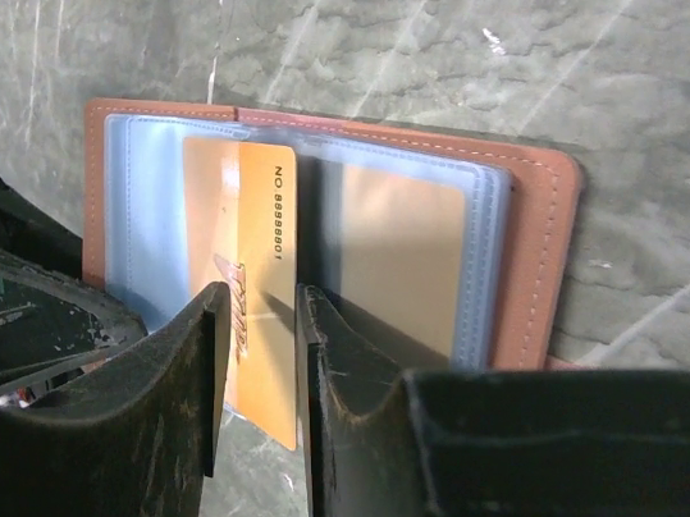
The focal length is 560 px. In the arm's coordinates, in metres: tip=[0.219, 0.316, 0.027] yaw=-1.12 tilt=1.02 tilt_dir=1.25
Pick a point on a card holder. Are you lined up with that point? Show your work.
Card holder: at (375, 188)
Spot straight below the gripper: (276, 293)
Gap right in the picture ≈ 0.027 m
Gap up in the picture ≈ 0.031 m
Picture right, in the arm's axes = (cos(yaw), sin(yaw)) = (cos(-1.12), sin(-1.12)) = (0.436, -0.900)
Picture up, in the arm's axes = (-sin(yaw), cos(yaw)) = (0.900, 0.436)
Move = gap right · picture right + gap up · picture up = 0.027 · (0.436, -0.900) + 0.031 · (0.900, 0.436) = (0.040, -0.011) m
New position = tip + move = (0.219, 0.316) + (0.040, -0.011) = (0.259, 0.305) m
Length of the move = √(0.040² + (-0.011)²) = 0.041 m
Lined up (within 0.02 m)? 0.041 ≥ 0.02, so no
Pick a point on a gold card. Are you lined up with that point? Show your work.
Gold card: at (240, 173)
Spot straight below the gripper: (276, 293)
Gap right in the picture ≈ -0.013 m
Gap up in the picture ≈ 0.032 m
Picture right, in the arm's axes = (cos(yaw), sin(yaw)) = (cos(-1.12), sin(-1.12)) = (0.436, -0.900)
Picture up, in the arm's axes = (-sin(yaw), cos(yaw)) = (0.900, 0.436)
Move = gap right · picture right + gap up · picture up = -0.013 · (0.436, -0.900) + 0.032 · (0.900, 0.436) = (0.023, 0.026) m
New position = tip + move = (0.219, 0.316) + (0.023, 0.026) = (0.242, 0.342) m
Length of the move = √(0.023² + 0.026²) = 0.035 m
Lined up (within 0.02 m)? 0.035 ≥ 0.02, so no
